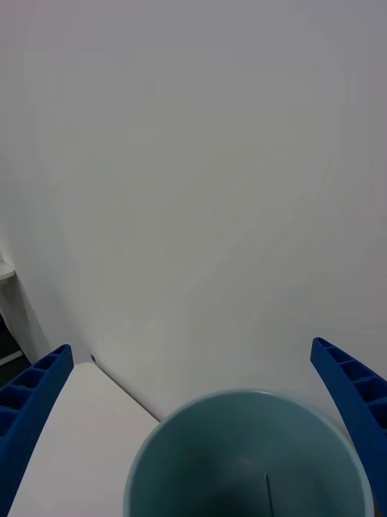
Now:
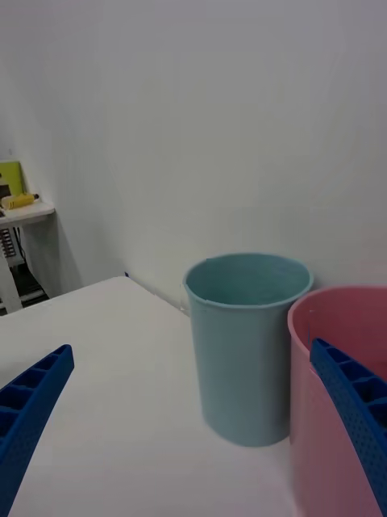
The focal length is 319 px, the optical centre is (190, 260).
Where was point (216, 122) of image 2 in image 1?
[165, 184]
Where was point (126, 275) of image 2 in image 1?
[93, 359]
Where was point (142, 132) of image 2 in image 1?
[80, 195]
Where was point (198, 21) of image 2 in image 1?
[120, 42]
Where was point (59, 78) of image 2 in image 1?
out of view
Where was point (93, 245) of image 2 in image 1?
[56, 317]
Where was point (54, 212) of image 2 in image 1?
[14, 275]
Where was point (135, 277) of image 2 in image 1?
[102, 363]
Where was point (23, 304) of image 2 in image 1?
[0, 371]
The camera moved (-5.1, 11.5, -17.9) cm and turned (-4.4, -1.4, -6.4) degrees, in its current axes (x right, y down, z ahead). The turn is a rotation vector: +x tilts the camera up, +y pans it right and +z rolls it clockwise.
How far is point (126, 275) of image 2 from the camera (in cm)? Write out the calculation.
In image 1: (93, 359)
Lens distortion: small
Corrected for the turn = (93, 359) rotated by (4.4, 1.4, 6.4) degrees = (94, 322)
Shift in y = 322 - 275 = 47 px
Pixels from centre = 322 - 260 = 62 px
Depth = (focal length · move down - pixels from centre · move ahead) / shift = (319 · 11.5 - 62 · (-17.9)) / 47 = (3668.5 - (-1109.8)) / 47 = 4778.3 / 47 = 101.7 cm
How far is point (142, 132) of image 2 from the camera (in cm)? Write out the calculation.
In image 1: (80, 195)
Lens distortion: small
Corrected for the turn = (80, 195) rotated by (4.4, 1.4, 6.4) degrees = (96, 158)
Shift in x = 96 - 142 = -46 px
Pixels from centre = 96 - 190 = -94 px
Depth = (focal length · move right - pixels from centre · move ahead) / shift = (319 · (-5.1) - (-94) · (-17.9)) / (-46) = (-1626.9 - 1682.6) / (-46) = -3309.5 / (-46) = 71.9 cm
